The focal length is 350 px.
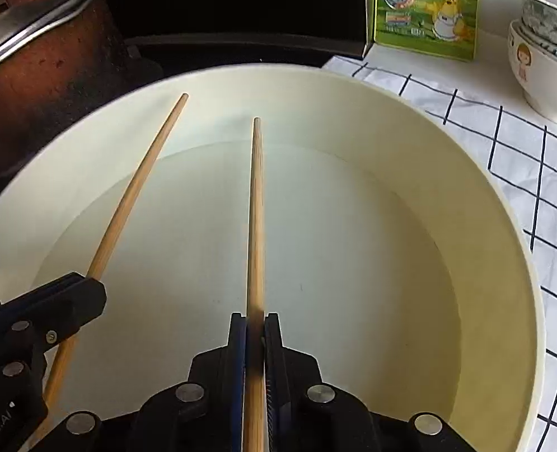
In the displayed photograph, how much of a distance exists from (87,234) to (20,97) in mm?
110

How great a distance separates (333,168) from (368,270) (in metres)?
0.072

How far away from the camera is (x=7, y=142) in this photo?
185mm

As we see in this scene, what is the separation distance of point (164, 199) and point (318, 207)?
0.100 meters

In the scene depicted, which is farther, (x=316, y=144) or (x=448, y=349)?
(x=316, y=144)

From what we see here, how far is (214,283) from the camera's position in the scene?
0.177 meters

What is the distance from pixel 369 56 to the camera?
351 mm

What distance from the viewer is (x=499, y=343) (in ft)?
0.355

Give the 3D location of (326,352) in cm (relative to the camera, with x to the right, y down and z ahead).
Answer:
(2.3, 5.8, 15.1)

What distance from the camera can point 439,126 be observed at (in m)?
0.146

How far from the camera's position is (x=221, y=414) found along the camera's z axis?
0.067 metres

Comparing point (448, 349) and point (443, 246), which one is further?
point (443, 246)

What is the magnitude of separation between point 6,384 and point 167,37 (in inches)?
20.74

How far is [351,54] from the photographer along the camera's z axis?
353 mm

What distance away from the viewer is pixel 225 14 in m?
0.389

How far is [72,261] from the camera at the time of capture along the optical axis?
19.9 cm

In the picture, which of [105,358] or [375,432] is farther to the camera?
[105,358]

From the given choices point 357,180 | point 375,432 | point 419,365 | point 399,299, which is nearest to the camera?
point 375,432

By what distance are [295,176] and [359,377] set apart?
0.123 m

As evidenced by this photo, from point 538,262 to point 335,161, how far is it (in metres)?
0.156

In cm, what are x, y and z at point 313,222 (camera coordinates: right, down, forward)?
(2.0, -0.2, 19.2)

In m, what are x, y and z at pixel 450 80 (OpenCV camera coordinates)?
(0.184, -0.156, 0.312)

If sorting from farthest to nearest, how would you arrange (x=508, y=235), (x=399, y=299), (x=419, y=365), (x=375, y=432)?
(x=399, y=299) → (x=419, y=365) → (x=508, y=235) → (x=375, y=432)
